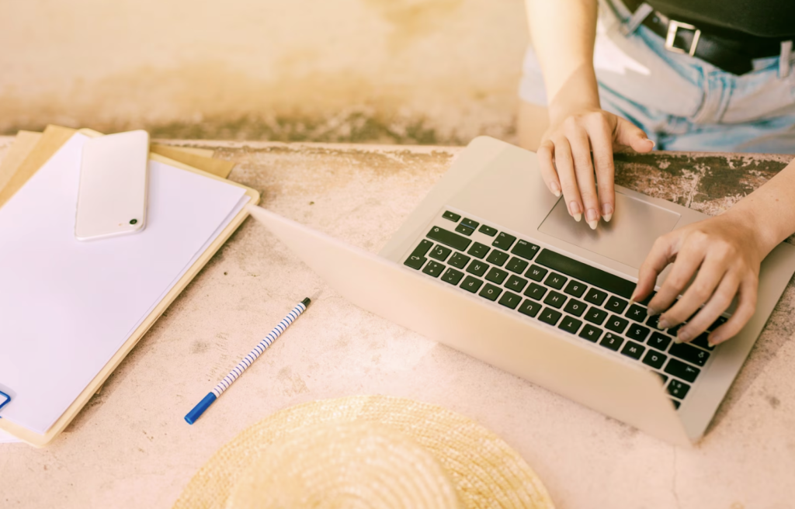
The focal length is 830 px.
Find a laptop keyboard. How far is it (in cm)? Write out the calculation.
Position in the image: (559, 296)
Endpoints: (428, 234), (704, 363)
Span in pixels = √((704 − 428)² + (363 − 234)²) = 305 px
True span ≈ 25.5 cm
Depth = focal length × true span ÷ span in pixels = 830 × 25.5 ÷ 305 = 69.4 cm
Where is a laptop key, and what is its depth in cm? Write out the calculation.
Position in the image: (586, 273)
Endpoints: (538, 255), (633, 291)
Span in pixels = √((633 − 538)² + (291 − 255)²) = 102 px
True span ≈ 8.6 cm
Depth = focal length × true span ÷ span in pixels = 830 × 8.6 ÷ 102 = 70.0 cm
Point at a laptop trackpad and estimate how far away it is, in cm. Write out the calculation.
Position in the image: (616, 232)
Endpoints: (538, 230), (671, 229)
Span in pixels = √((671 − 538)² + (230 − 229)²) = 133 px
True span ≈ 11.9 cm
Depth = focal length × true span ÷ span in pixels = 830 × 11.9 ÷ 133 = 74.3 cm
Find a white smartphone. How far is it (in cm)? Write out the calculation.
Position in the image: (112, 185)
Endpoints: (100, 237), (126, 133)
Span in pixels = √((126 − 100)² + (237 − 133)²) = 107 px
True span ≈ 10.7 cm
Depth = focal length × true span ÷ span in pixels = 830 × 10.7 ÷ 107 = 83.0 cm
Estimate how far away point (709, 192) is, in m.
0.79
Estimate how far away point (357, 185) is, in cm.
83.9
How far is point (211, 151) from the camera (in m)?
0.90
